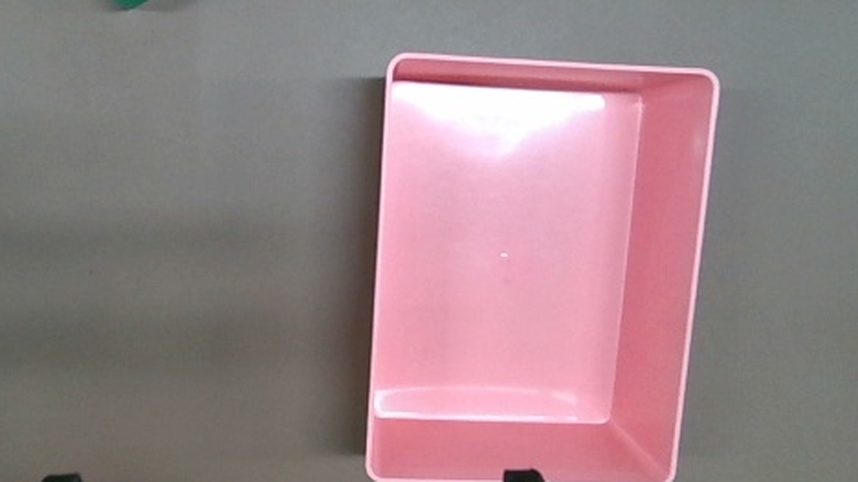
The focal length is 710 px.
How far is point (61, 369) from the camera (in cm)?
62.1
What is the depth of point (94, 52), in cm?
58.2
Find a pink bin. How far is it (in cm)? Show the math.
Location: (547, 182)
Opposite edges: (378, 266), (695, 284)
Size in pixels = sqrt((695 - 378)**2 + (284 - 266)**2) = 318 px
Physical size ~ 24.9 cm
Depth = focal length * physical size / size in pixels = 710 * 24.9 / 318 = 55.6 cm
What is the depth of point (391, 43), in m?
0.588
